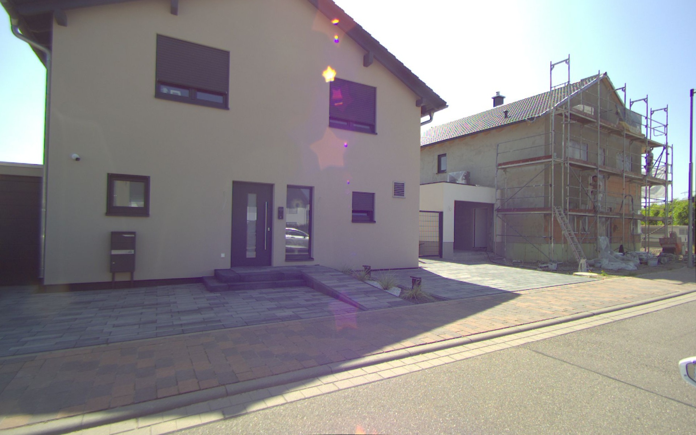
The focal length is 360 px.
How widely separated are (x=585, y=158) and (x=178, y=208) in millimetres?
18282

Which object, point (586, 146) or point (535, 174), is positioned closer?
point (535, 174)

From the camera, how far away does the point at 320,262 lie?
9.98 meters

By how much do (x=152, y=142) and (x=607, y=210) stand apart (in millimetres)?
18589

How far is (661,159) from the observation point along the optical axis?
20.0 m

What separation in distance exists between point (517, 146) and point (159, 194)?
1487 centimetres

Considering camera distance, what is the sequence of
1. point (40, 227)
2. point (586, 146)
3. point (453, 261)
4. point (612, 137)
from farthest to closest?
point (612, 137) → point (586, 146) → point (453, 261) → point (40, 227)

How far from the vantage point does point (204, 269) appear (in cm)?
851

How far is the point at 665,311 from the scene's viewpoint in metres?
6.14

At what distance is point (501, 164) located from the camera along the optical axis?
634 inches

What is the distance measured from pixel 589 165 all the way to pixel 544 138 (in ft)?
8.21

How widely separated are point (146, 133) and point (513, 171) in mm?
14858

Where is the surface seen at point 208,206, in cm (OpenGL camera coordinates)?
(-341, 33, -859)

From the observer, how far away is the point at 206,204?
28.0 feet

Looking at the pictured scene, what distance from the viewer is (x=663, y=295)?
24.6 feet

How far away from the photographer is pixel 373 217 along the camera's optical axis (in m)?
10.9

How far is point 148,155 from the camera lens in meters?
7.95

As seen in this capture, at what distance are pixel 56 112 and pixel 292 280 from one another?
5.76 m

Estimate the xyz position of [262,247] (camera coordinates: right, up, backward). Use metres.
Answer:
(-2.31, -0.70, -9.37)

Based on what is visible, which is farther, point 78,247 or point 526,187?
point 526,187

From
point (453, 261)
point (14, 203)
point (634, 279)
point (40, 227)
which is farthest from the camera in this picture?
point (453, 261)

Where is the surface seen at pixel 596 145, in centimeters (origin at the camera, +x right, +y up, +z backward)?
(1253, 364, -1822)

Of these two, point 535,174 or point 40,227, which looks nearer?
point 40,227
